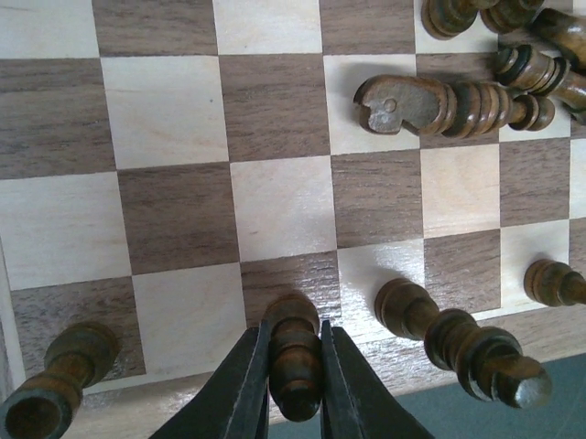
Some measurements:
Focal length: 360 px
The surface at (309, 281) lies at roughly 113 mm from the camera.
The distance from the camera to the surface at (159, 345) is 105 mm.
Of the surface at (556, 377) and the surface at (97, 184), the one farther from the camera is the surface at (556, 377).
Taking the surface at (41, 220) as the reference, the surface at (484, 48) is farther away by 23 mm.
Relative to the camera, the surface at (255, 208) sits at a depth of 107 mm.
